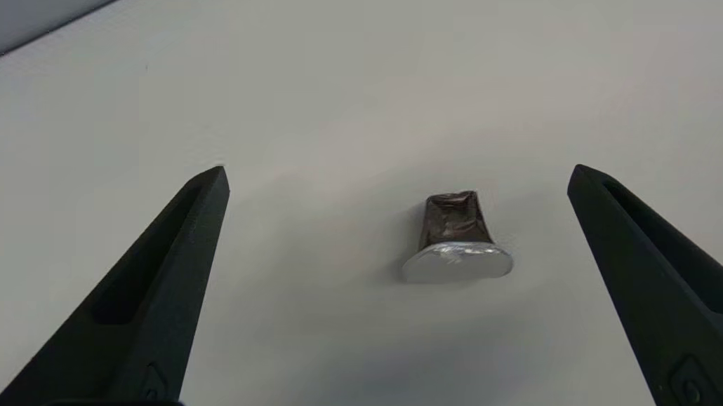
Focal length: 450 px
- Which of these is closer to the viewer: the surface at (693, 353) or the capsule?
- the surface at (693, 353)
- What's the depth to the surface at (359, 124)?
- 176 mm
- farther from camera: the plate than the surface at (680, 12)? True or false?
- I can't tell, because I don't see any plate.
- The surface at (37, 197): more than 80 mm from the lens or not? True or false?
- true
